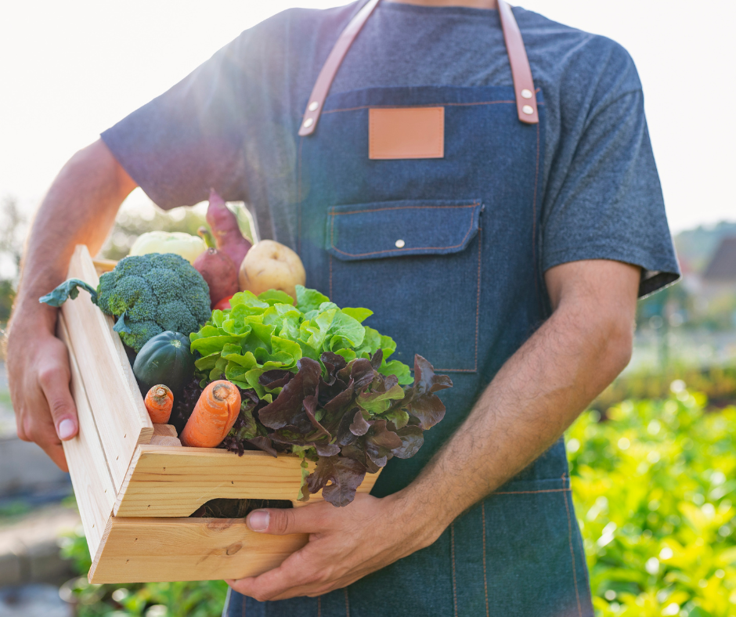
Quick question, how long is the t-shirt sleeve at <610, 186>?
28.2 cm
Am I right that the potato at <271, 268> is wider than 4.7 cm?
yep
How wide must the gripper open to fit around the green zucchini at <164, 362>?
6.0 cm
Who is nearer to the camera, the green zucchini at <164, 362> or the purple sweet potato at <226, 230>?
the green zucchini
